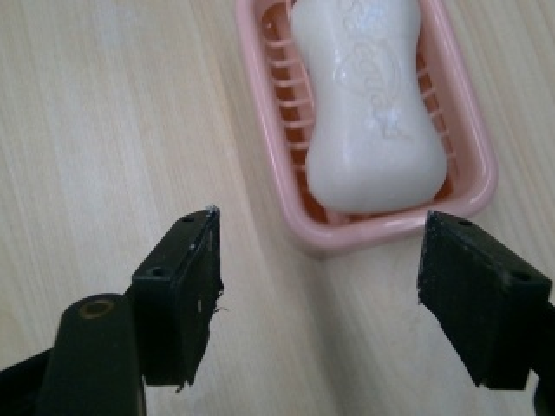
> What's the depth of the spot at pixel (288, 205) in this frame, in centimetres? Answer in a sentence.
The spot at pixel (288, 205) is at a depth of 14.1 cm.
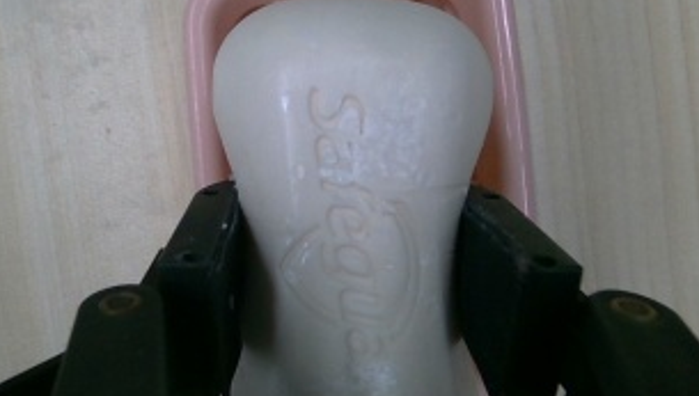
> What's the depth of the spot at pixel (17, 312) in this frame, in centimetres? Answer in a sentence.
The spot at pixel (17, 312) is at a depth of 15.3 cm.
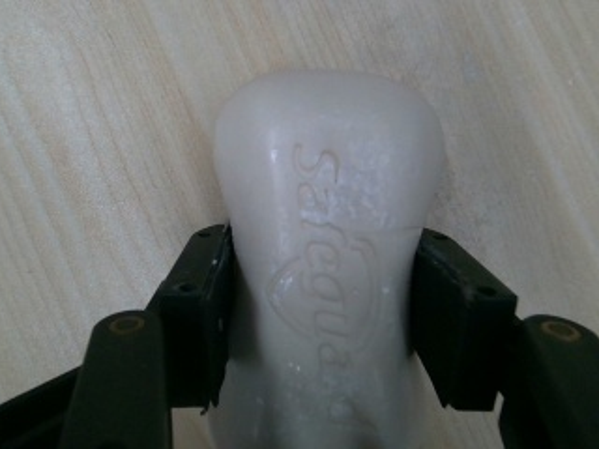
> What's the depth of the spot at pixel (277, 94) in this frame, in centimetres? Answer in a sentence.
The spot at pixel (277, 94) is at a depth of 7.5 cm.
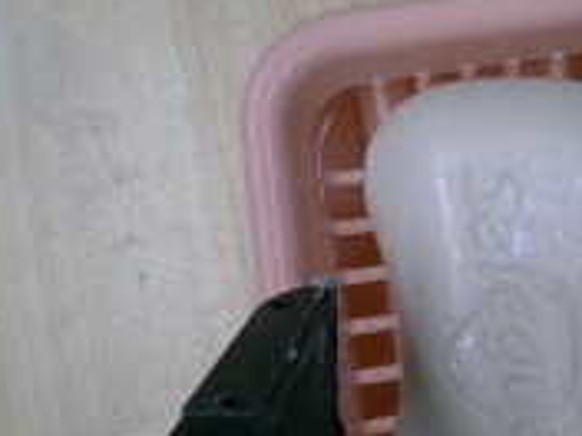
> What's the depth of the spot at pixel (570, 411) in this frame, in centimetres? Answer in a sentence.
The spot at pixel (570, 411) is at a depth of 10.1 cm.
